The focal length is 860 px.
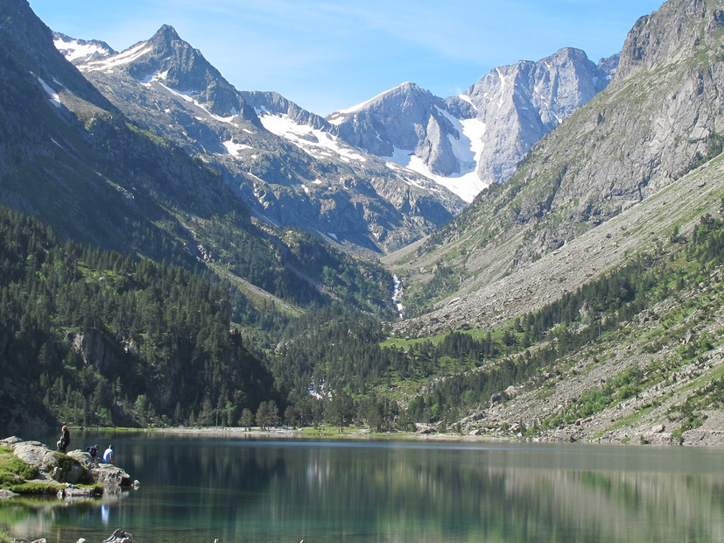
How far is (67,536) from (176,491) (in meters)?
31.1

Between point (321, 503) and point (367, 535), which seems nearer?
point (367, 535)

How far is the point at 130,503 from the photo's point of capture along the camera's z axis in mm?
69627

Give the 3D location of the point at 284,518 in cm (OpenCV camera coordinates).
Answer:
(-593, 1891, 6808)

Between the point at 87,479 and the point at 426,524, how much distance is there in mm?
31227

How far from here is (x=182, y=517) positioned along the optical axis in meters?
63.8

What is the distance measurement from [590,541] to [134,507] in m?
33.6

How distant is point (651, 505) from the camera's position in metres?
76.7

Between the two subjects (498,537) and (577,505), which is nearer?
(498,537)

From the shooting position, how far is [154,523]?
59.4 meters

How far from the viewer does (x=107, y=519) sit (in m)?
58.9

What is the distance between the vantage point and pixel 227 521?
63.7m

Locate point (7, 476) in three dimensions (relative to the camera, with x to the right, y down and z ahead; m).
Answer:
(-26.75, 15.34, 67.63)

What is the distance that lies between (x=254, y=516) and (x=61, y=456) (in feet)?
65.1

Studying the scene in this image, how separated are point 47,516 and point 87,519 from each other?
2.41 meters

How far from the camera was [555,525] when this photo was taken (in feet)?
217

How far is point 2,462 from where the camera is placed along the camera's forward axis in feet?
230

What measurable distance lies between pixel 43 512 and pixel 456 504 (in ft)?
117

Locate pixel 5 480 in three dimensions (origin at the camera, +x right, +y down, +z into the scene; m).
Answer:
(-26.65, 15.53, 67.07)

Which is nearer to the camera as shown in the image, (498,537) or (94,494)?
(498,537)

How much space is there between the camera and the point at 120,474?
80.8 meters
